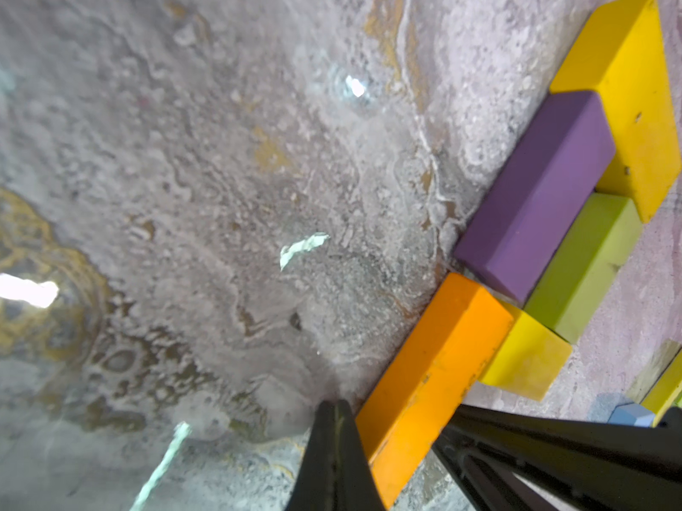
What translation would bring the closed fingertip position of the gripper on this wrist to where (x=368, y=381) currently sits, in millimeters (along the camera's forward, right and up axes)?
(6, 12, 8)

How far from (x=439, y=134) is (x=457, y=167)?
0.013 meters

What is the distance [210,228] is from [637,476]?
13.8 cm

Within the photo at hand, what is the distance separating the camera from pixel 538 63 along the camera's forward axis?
9.3cm

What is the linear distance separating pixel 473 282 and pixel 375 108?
6.0 cm

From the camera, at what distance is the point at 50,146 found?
0.151 ft

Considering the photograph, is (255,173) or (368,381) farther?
(368,381)

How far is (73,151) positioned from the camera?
1.88 inches

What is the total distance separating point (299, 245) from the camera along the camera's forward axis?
7.3 cm

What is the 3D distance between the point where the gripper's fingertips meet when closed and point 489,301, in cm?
6.2

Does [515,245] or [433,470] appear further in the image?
[433,470]

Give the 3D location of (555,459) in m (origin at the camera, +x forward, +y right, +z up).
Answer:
(0.097, 0.070, -0.063)

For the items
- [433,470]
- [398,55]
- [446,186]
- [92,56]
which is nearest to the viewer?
[92,56]

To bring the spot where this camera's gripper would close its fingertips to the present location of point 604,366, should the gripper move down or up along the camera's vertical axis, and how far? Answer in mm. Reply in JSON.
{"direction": "down", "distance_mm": 30}

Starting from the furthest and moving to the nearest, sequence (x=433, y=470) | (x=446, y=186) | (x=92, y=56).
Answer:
(x=433, y=470), (x=446, y=186), (x=92, y=56)

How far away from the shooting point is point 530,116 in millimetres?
98

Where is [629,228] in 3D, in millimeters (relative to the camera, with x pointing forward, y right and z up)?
(129, 126, 11)

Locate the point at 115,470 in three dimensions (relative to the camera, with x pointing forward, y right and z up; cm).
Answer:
(6.9, -5.5, -4.9)

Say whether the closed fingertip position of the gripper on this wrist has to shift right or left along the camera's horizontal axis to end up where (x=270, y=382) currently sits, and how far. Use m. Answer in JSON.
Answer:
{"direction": "left", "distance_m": 0.018}

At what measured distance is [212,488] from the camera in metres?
0.084

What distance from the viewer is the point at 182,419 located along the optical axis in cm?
7.3

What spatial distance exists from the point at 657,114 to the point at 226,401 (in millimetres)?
172

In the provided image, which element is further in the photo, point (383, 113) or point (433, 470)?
point (433, 470)

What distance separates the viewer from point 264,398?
8.3 centimetres

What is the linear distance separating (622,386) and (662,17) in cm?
28.0

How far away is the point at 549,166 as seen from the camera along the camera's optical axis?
88 millimetres

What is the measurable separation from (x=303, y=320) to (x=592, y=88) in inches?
4.24
